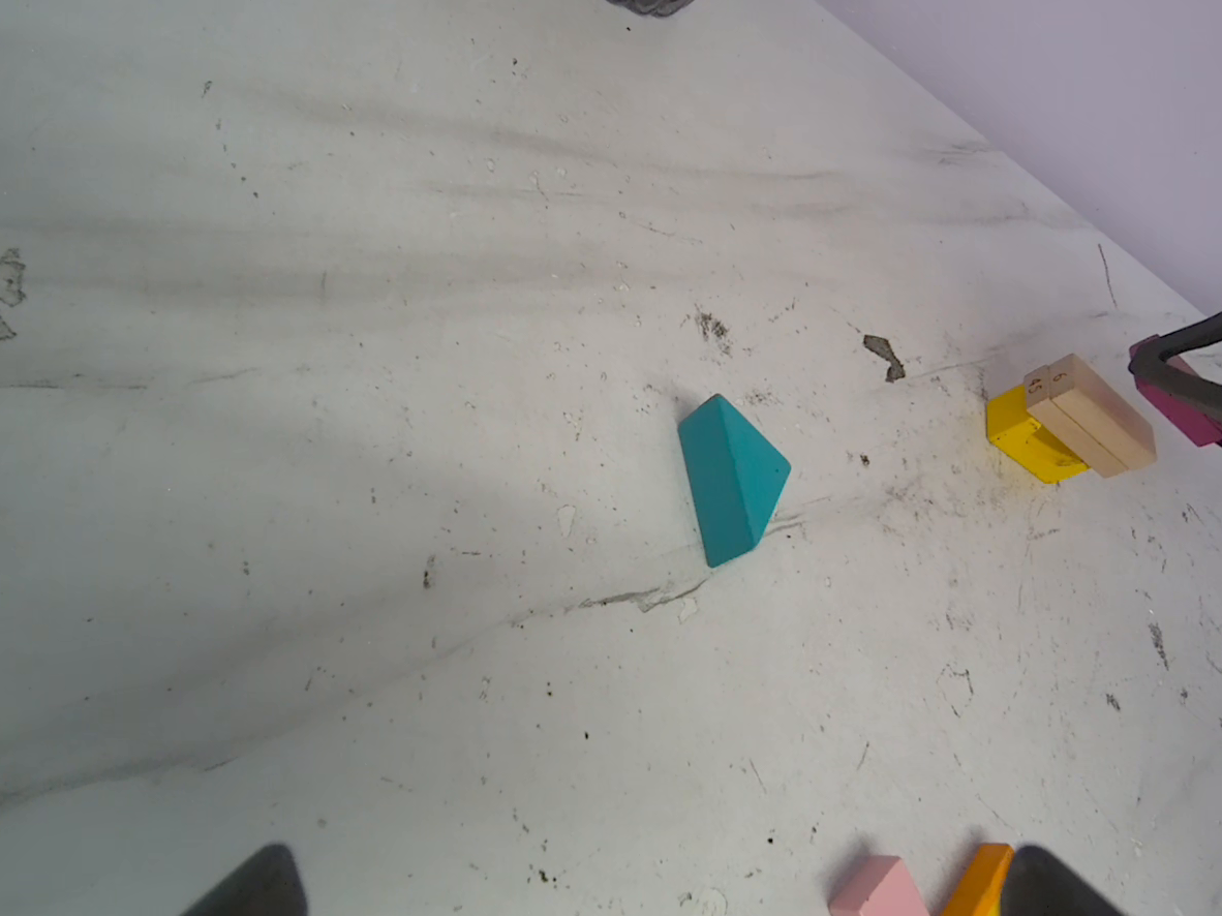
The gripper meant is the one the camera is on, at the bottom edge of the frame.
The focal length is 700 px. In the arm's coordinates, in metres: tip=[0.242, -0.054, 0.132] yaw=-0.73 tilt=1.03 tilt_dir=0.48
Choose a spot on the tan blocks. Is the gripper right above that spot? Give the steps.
Tan blocks: at (1092, 419)
Spot straight below the gripper: (423, 882)
Offset right in the picture ≈ 0.316 m
Offset up in the picture ≈ 0.205 m
Picture right, in the arm's axes = (cos(yaw), sin(yaw)) = (cos(-0.73), sin(-0.73)) = (0.745, -0.667)
Picture up, in the arm's axes = (-sin(yaw), cos(yaw)) = (0.667, 0.745)
Move = offset right * picture right + offset up * picture up = 0.316 * (0.745, -0.667) + 0.205 * (0.667, 0.745) = (0.372, -0.058) m
Goal = tip + move = (0.242, -0.054) + (0.372, -0.058) = (0.614, -0.112) m
Length of the move = sqrt(0.372^2 + (-0.058)^2) = 0.376 m
Lined up (within 0.02 m)? 0.376 >= 0.02, so no
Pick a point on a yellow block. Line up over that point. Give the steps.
Yellow block: at (1027, 439)
Spot straight below the gripper: (423, 882)
Offset right in the picture ≈ 0.313 m
Offset up in the picture ≈ 0.210 m
Picture right, in the arm's axes = (cos(yaw), sin(yaw)) = (cos(-0.73), sin(-0.73)) = (0.745, -0.667)
Picture up, in the arm's axes = (-sin(yaw), cos(yaw)) = (0.667, 0.745)
Move = offset right * picture right + offset up * picture up = 0.313 * (0.745, -0.667) + 0.210 * (0.667, 0.745) = (0.373, -0.052) m
Goal = tip + move = (0.242, -0.054) + (0.373, -0.052) = (0.615, -0.106) m
Length of the move = sqrt(0.373^2 + (-0.052)^2) = 0.377 m
Lined up to begin with (within 0.02 m)? 0.377 >= 0.02, so no
